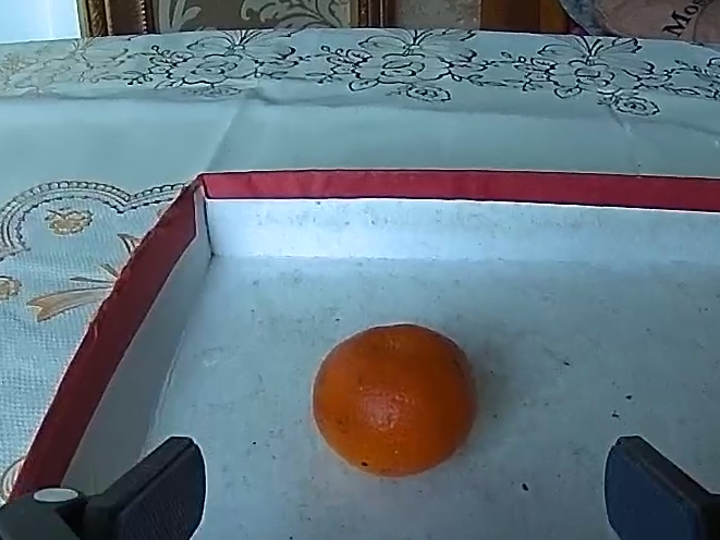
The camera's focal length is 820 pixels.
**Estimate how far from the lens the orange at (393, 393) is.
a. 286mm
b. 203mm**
b. 203mm

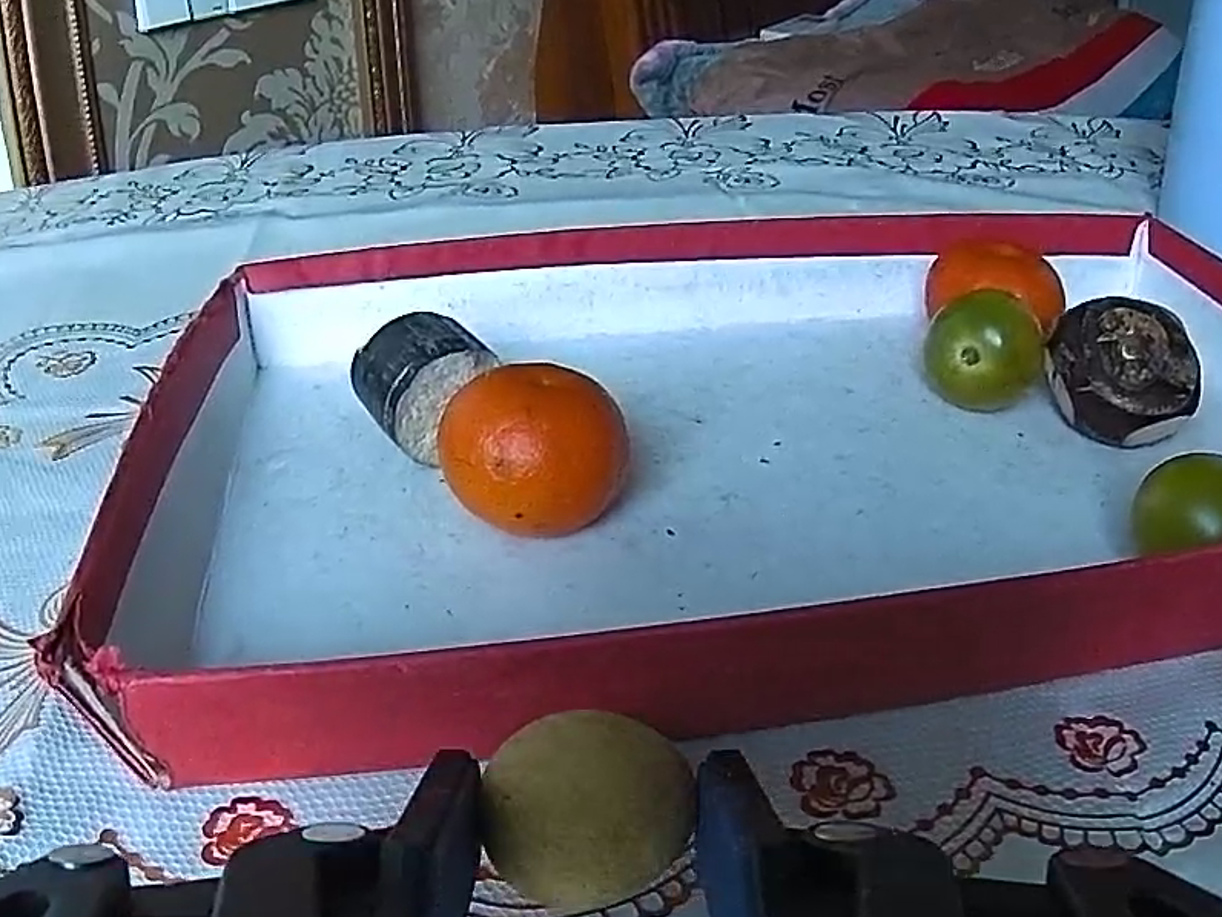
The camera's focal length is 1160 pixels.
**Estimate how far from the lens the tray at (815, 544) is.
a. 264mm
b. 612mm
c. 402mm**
a. 264mm

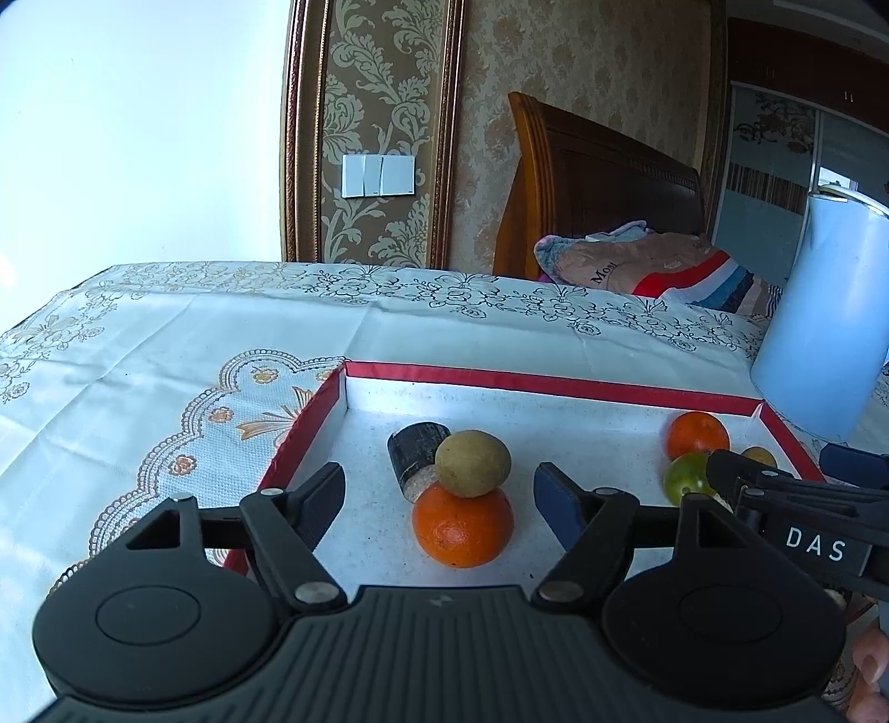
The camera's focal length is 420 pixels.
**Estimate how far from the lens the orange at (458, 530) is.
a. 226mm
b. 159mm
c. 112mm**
b. 159mm

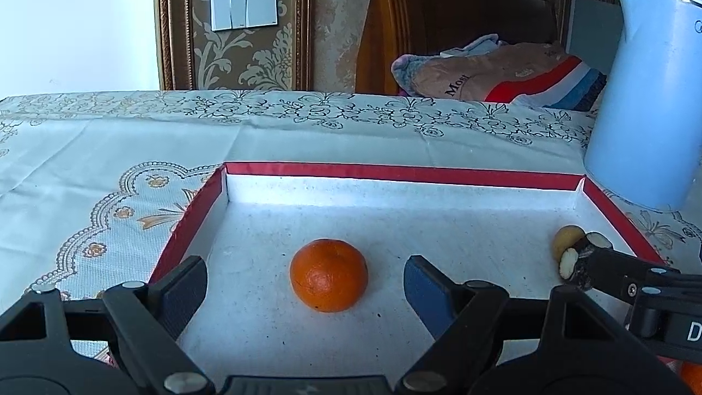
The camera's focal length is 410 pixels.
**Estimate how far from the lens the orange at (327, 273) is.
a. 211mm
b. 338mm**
a. 211mm

